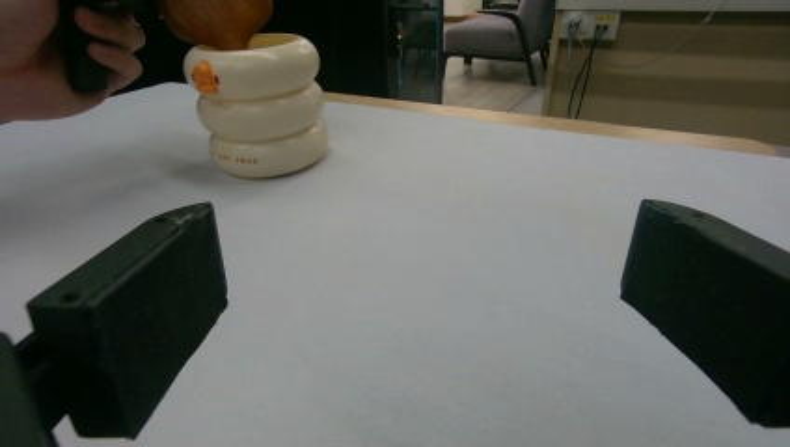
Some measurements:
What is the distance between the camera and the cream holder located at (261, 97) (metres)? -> 0.30 metres
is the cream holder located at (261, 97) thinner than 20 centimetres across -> yes
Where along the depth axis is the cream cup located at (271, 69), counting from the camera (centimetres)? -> 29 centimetres
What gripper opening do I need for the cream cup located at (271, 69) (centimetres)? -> 3 centimetres
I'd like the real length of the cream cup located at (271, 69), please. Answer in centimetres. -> 10 centimetres
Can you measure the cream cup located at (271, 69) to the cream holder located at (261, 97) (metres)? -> 0.02 metres
